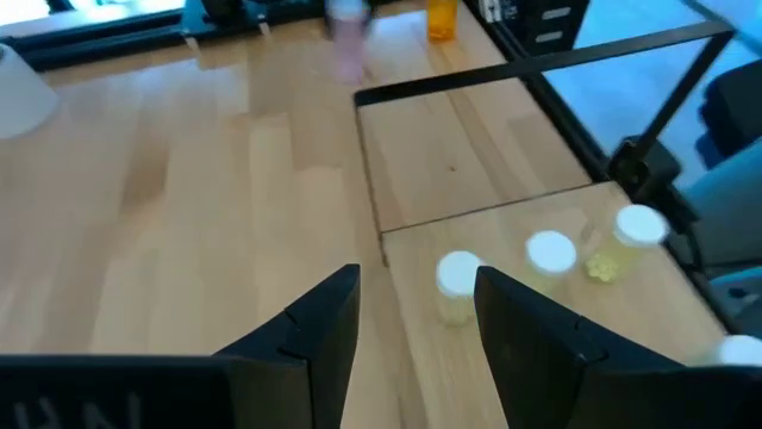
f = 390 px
[request] How far must the arm move sideways so the gripper is aligned with the bottle @ (x=641, y=228)? Round it.
[reply] right 5 inches
[request] Distance from the jaw tips to the bottle @ (x=641, y=228) along the approach axis? Round it.
[reply] around 4 inches
